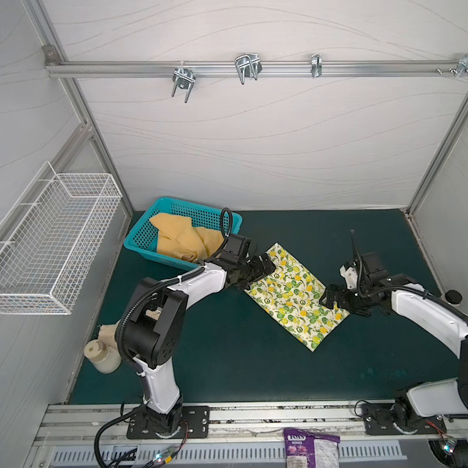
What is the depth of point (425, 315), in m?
0.553
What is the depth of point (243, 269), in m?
0.816
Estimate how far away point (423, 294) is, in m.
0.573
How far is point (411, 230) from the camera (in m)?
1.199
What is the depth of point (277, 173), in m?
1.134
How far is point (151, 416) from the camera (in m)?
0.654
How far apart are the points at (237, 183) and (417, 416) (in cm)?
91.4
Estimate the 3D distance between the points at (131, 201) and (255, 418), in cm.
93.4
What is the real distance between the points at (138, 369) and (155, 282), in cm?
15.8
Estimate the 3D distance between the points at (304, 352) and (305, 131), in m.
0.705
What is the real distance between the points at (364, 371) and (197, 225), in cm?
76.4
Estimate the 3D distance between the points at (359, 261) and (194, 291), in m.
0.405
